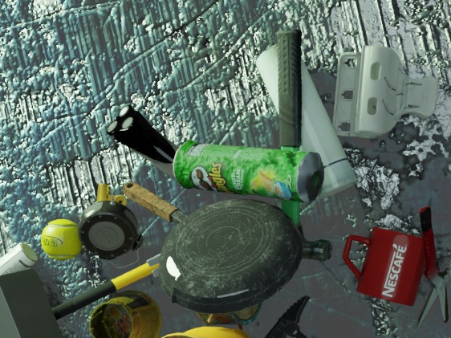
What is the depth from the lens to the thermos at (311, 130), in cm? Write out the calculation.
Edges: (269, 47), (342, 191)
True span across the line of sight ≈ 23.7 cm
Span in pixels = √((342 - 269)² + (191 - 47)²) = 161 px
Focal length ≈ 740 px
Depth = focal length · true span / span in pixels = 740 · 23.7 / 161 = 108.9 cm
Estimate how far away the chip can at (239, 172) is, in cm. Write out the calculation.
Edges: (173, 160), (324, 179)
True span across the line of sight ≈ 21.5 cm
Span in pixels = √((324 - 173)² + (179 - 160)²) = 152 px
Depth = focal length · true span / span in pixels = 740 · 21.5 / 152 = 104.7 cm
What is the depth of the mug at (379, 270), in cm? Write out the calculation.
Edges: (342, 258), (424, 258)
True span across the line of sight ≈ 11.8 cm
Span in pixels = 424 - 342 = 82 px
Depth = focal length · true span / span in pixels = 740 · 11.8 / 82 = 106.5 cm
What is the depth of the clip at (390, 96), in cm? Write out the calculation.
Edges: (334, 91), (436, 91)
True span across the line of sight ≈ 14.6 cm
Span in pixels = 436 - 334 = 102 px
Depth = focal length · true span / span in pixels = 740 · 14.6 / 102 = 105.9 cm
